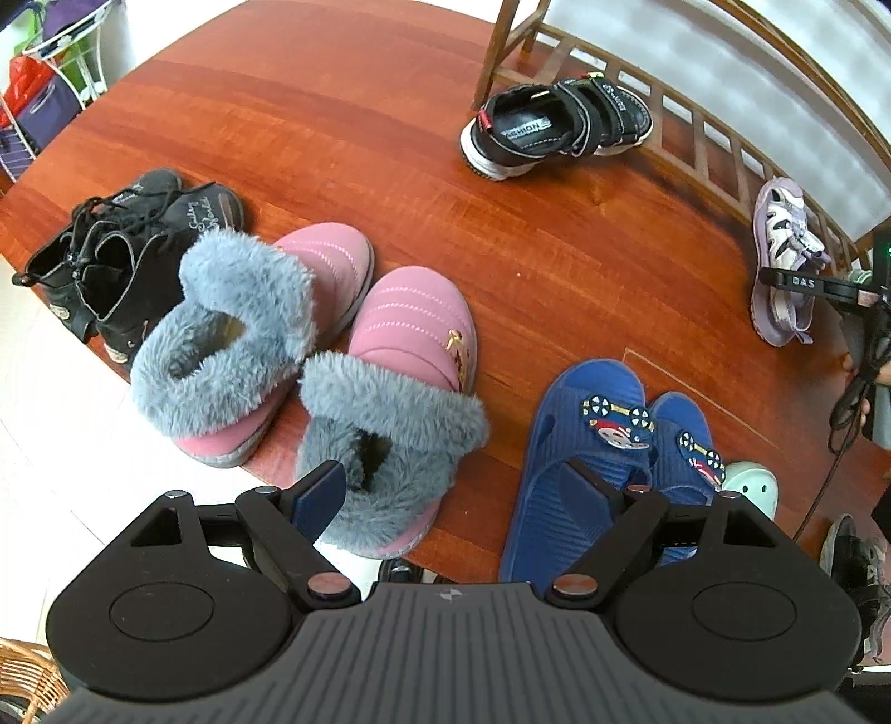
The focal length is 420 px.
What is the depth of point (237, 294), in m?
0.178
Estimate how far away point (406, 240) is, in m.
0.327
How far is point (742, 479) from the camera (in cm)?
27.6
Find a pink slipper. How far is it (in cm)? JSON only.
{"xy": [391, 408], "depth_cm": 17.0}
